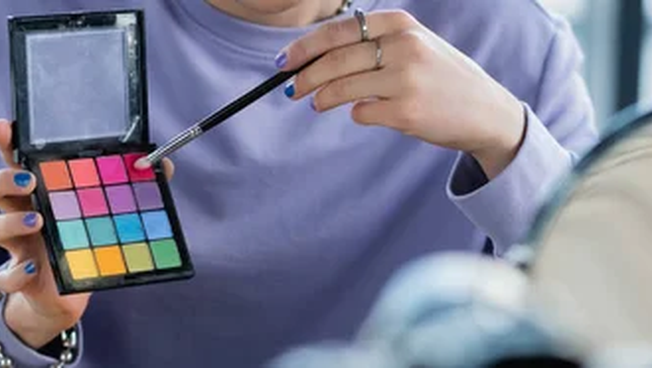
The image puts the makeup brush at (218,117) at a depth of 1.61 metres.
